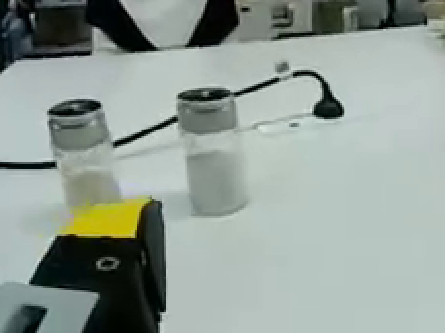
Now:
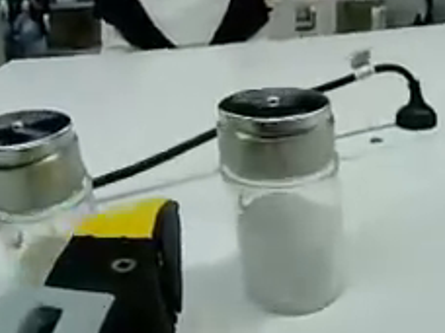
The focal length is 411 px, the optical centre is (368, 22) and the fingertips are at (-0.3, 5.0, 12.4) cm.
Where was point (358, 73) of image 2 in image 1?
[281, 76]
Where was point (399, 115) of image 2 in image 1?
[315, 108]
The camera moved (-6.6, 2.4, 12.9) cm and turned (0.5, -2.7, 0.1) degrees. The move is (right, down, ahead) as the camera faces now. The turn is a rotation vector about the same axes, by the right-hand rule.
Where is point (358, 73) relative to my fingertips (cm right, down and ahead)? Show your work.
Match in image 1: (281, 76)
Lens distortion: small
With the camera's turn undone = (281, 76) rotated by (-0.5, 2.7, -0.1) degrees = (301, 79)
Parallax in x = 301 - 358 = -57 px
Pixels from centre = 301 - 368 = -67 px
Depth = (focal length · move right - pixels from centre · move ahead) / parallax = (411 · (-6.6) - (-67) · 12.9) / (-57) = (-2712.6 - (-864.3)) / (-57) = -1848.3 / (-57) = 32.4 cm
Right of the camera = (x - centre x) · depth / focal length = (358 - 368) · 32.4 / 411 = -0.8 cm
Down from the camera = (y - centre y) · depth / focal length = (73 - 22) · 32.4 / 411 = 4.0 cm
Offset = (right, down, depth) - fingertips = (-0.8, 4.0, 32.4) - (-0.3, 5.0, 12.4) = (-0.5, -1.0, 20.0) cm
Would the fingertips close on that exact spot? no
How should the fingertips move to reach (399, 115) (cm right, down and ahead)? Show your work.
Match in image 1: (315, 108)
Lens distortion: small
With the camera's turn undone = (315, 108) rotated by (-0.5, 2.7, -0.1) degrees = (335, 111)
Parallax in x = 335 - 399 = -64 px
Pixels from centre = 335 - 368 = -33 px
Depth = (focal length · move right - pixels from centre · move ahead) / parallax = (411 · (-6.6) - (-33) · 12.9) / (-64) = (-2712.6 - (-425.7)) / (-64) = -2286.9 / (-64) = 35.7 cm
Right of the camera ≈ 2.7 cm
Down from the camera ≈ 8.3 cm
Offset = (right, down, depth) - fingertips = (2.7, 8.3, 35.7) - (-0.3, 5.0, 12.4) = (3.0, 3.3, 23.3) cm
Would the fingertips close on that exact spot? no
